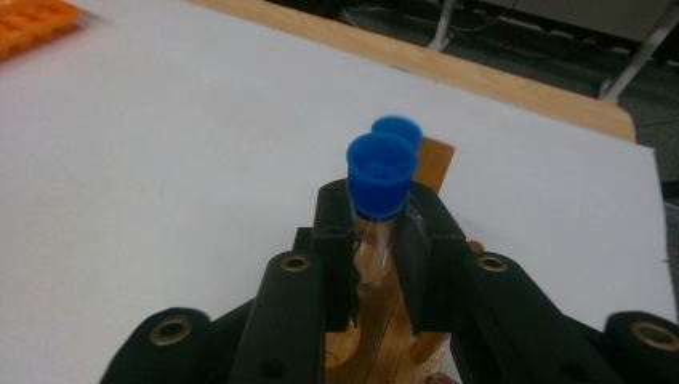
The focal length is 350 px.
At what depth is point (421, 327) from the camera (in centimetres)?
8.0

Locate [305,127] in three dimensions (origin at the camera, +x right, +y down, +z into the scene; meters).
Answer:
(-0.029, -0.055, 0.299)

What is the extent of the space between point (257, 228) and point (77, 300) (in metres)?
0.107

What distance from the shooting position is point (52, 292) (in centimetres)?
19.7

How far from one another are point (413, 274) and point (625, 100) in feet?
6.202

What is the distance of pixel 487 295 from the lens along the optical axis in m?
0.062

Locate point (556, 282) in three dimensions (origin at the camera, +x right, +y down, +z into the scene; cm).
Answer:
(13.7, 5.8, 21.8)

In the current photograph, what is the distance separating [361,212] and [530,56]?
1.929m

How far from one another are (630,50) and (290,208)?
2121 millimetres

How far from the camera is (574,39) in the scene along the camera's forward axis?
1727mm

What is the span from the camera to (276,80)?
1.116 feet

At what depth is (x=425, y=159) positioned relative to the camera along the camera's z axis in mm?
161

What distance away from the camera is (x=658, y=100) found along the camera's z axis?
1.489 m

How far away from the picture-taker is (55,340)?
18.1 centimetres

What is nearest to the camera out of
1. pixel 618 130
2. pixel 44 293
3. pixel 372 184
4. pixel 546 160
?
pixel 372 184

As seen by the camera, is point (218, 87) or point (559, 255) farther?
point (218, 87)

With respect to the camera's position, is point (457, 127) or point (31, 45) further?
point (31, 45)

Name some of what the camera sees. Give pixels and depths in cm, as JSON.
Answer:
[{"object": "blue-capped tube", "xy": [380, 192], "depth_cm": 7.8}]
